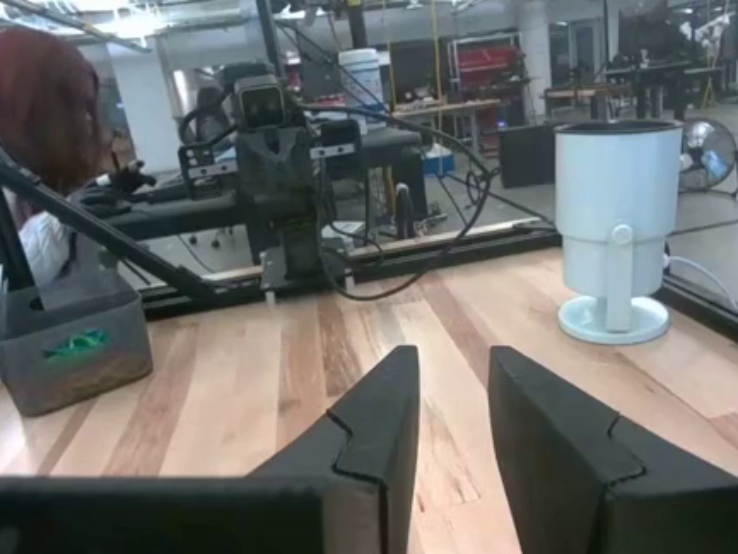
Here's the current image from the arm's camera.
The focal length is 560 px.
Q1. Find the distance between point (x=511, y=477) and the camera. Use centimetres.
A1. About 9 centimetres

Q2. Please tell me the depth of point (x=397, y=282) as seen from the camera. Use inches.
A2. About 30 inches

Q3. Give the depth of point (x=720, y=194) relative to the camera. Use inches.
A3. About 150 inches

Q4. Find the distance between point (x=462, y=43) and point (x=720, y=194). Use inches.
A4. About 87 inches

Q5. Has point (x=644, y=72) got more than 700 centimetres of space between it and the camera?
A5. No

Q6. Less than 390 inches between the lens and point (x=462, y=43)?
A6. Yes

